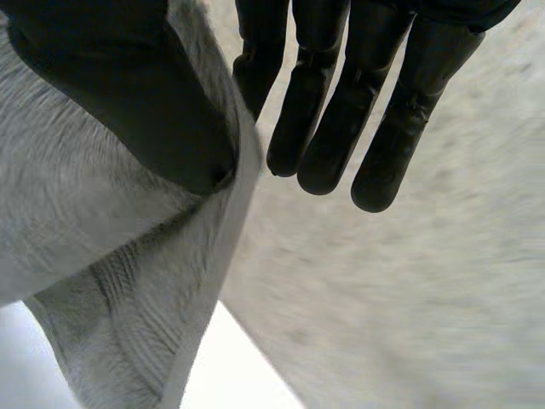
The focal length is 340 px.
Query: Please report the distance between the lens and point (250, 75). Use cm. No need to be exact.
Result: Its depth is about 14cm.
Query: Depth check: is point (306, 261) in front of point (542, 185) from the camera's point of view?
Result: no
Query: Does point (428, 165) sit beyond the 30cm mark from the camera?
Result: yes
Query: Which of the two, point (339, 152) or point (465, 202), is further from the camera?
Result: Point (465, 202), it's more distant.
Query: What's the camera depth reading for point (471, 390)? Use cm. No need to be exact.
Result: Roughly 43cm.
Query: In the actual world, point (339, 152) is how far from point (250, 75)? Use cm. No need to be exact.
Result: Best guess: 5cm.
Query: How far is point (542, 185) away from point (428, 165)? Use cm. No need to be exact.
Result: Around 14cm.
